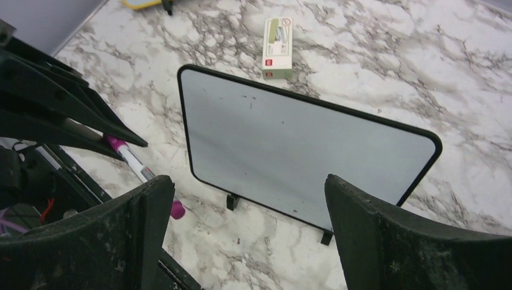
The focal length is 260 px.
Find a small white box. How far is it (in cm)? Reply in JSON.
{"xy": [278, 37], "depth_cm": 48.1}
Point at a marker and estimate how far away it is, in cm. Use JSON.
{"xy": [141, 170], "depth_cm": 19.6}
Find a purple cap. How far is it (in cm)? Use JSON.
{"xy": [116, 143], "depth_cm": 22.7}
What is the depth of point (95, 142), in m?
0.22
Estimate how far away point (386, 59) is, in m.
0.48
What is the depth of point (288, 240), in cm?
42.3
